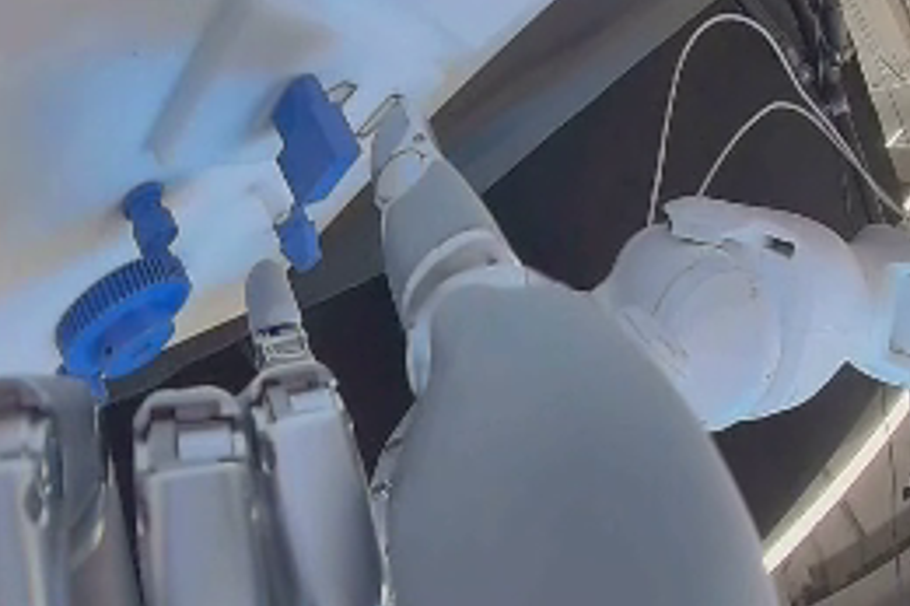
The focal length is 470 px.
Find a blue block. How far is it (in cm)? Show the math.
Position in the image: (320, 145)
Edges: (277, 154), (343, 121)
Span in pixels = sqrt((343 - 277)**2 + (154 - 121)**2) = 74 px
True span ~ 2.2 cm
Depth = focal length * true span / span in pixels = 470 * 2.2 / 74 = 14.0 cm
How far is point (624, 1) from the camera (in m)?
0.279
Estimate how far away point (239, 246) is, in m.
0.243
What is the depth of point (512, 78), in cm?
29.5
